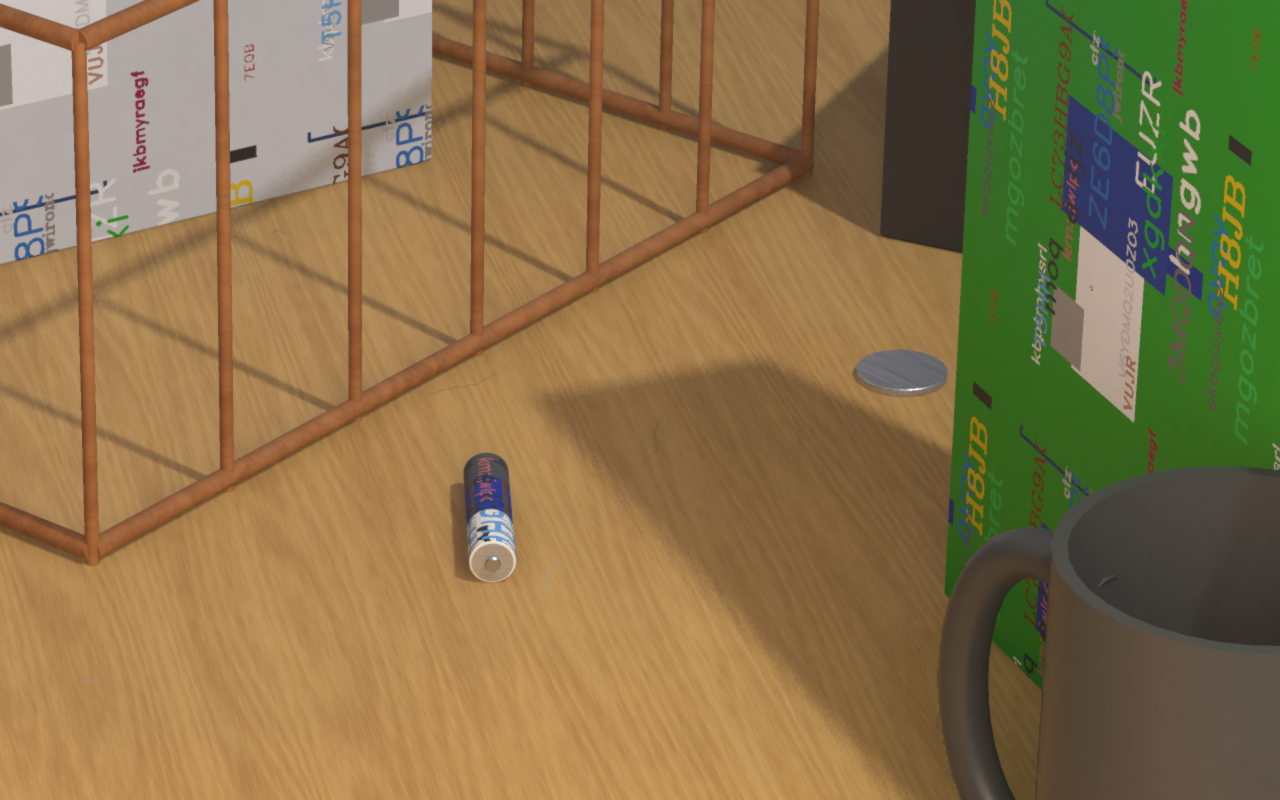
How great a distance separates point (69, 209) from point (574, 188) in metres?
0.13

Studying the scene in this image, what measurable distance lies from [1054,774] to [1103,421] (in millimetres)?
140

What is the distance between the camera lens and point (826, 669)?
117.6 centimetres

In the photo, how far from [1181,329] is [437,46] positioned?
43.2 centimetres

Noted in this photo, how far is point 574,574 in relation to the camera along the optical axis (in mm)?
1213

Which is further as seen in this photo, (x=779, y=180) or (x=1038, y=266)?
(x=779, y=180)

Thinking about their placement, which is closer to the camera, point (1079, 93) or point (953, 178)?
point (1079, 93)

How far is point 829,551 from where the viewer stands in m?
1.23

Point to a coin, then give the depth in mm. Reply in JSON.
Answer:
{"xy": [901, 373], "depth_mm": 1303}

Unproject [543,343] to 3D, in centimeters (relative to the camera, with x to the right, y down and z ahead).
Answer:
(-2.4, -1.4, 131.8)

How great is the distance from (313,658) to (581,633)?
0.06m

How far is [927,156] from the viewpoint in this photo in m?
1.36

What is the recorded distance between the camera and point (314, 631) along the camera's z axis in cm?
118.7

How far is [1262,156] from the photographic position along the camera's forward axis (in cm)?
103.9

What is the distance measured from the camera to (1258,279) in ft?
3.44

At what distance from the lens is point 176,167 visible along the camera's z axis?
136.9 cm

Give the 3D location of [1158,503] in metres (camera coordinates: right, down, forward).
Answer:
(0.098, 0.020, 1.020)

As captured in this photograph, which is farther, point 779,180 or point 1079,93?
point 779,180
